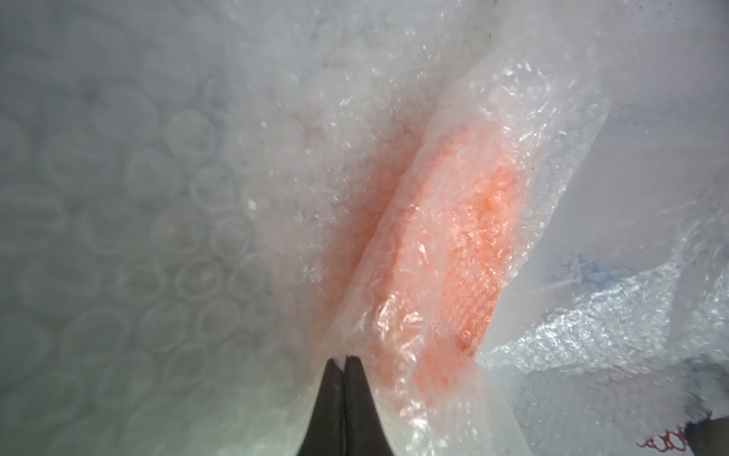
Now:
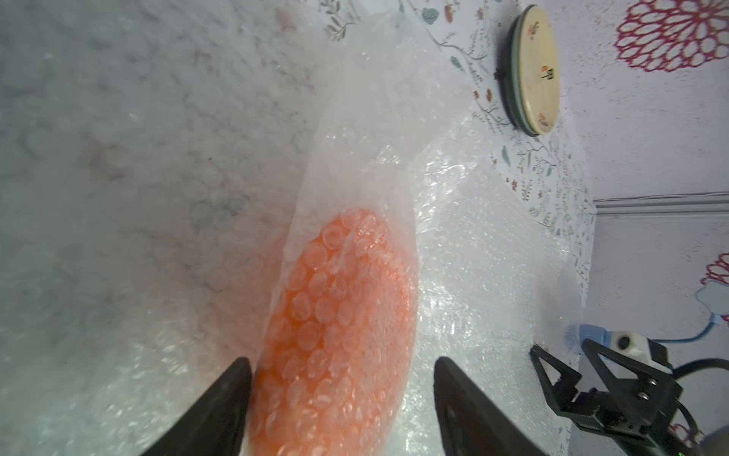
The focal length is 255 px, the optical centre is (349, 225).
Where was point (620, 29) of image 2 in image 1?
out of view
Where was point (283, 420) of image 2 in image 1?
moved
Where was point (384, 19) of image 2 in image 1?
out of view
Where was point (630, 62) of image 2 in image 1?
out of view
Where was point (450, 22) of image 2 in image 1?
out of view
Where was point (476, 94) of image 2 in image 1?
out of view
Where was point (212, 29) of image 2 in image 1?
out of view
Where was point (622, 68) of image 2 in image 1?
out of view
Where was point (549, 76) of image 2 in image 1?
out of view
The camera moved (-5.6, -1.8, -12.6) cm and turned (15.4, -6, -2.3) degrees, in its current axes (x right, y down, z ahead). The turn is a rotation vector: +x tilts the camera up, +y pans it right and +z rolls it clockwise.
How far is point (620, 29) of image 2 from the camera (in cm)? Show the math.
In image 1: out of view, so can't triangulate
Estimated depth ~ 38.4 cm
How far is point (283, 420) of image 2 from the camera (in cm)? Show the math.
In image 1: it moved, so can't triangulate
Estimated depth ~ 7.9 cm
